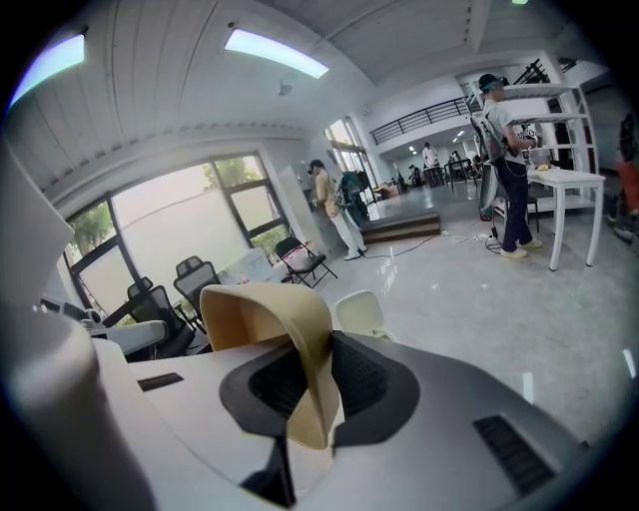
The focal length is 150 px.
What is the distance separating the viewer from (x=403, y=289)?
132.5 cm

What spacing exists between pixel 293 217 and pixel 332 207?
93.4cm

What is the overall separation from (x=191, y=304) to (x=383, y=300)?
2010 mm

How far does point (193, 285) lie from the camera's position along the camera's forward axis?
4.528 ft

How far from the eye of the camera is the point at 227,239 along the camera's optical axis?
6.855 ft

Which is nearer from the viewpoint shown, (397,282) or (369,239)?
(397,282)

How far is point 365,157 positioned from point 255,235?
4346 millimetres

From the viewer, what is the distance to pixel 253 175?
2405mm

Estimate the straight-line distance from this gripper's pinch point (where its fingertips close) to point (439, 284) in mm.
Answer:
1492

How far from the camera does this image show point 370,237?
2752 mm

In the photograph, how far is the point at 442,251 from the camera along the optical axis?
5.106 ft

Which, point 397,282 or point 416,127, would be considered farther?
point 416,127

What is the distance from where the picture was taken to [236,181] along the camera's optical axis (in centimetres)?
217.8

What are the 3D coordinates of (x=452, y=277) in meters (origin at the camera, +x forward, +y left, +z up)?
(1.133, -1.177, -0.196)

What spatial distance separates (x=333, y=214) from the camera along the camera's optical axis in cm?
216.5

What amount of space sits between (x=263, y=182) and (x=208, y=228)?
1282mm

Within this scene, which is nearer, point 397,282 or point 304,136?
point 397,282

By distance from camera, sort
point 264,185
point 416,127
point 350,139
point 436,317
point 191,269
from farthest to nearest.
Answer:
point 350,139
point 416,127
point 264,185
point 191,269
point 436,317

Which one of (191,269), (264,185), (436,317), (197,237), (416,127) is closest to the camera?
(436,317)

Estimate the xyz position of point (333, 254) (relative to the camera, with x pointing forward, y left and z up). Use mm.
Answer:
(2778, -187, 46)

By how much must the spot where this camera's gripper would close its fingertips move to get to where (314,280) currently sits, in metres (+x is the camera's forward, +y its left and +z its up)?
(2.161, 0.142, -0.318)

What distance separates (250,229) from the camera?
2.38 meters

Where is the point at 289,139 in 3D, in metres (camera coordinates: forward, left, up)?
(2.632, 0.719, 2.428)

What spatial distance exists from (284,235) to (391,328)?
2.44 m

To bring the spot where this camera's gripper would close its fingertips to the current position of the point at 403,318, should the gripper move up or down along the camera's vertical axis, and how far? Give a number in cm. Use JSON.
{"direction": "down", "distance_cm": 42.8}

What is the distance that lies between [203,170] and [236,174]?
547 millimetres

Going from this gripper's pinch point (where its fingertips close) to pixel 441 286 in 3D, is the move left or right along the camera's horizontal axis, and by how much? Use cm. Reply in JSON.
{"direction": "right", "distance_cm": 103.7}
